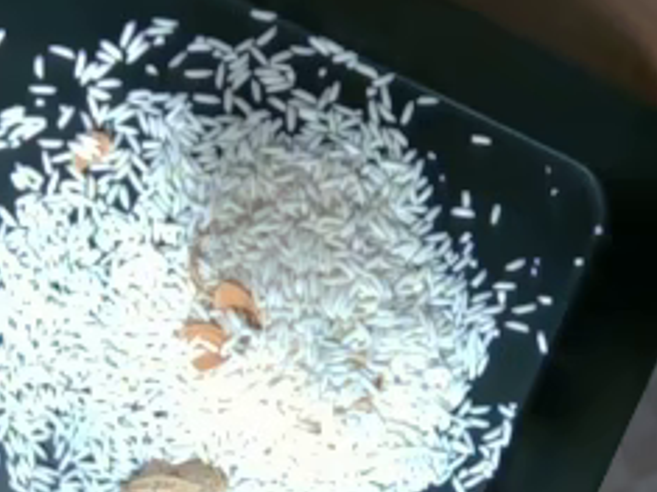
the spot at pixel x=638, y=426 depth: 10.2 inches
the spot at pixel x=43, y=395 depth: 9.3 inches
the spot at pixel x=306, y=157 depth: 9.6 inches
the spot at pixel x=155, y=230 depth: 9.4 inches
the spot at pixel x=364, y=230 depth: 9.6 inches
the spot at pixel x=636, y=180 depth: 9.7 inches
